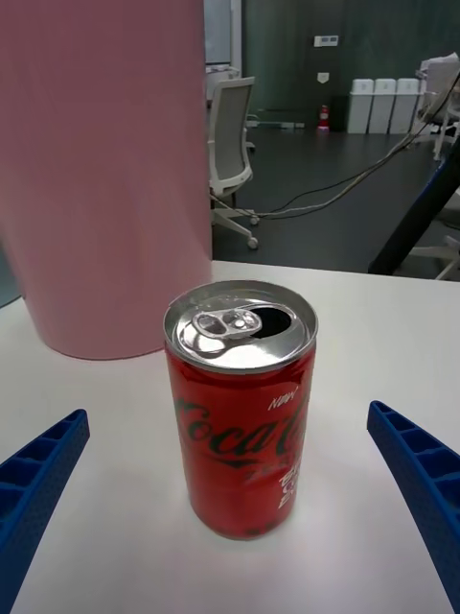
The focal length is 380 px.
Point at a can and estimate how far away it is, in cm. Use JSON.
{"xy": [242, 413], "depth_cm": 11.6}
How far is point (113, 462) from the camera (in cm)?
19.8
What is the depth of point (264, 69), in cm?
600.4
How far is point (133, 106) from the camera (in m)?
0.186
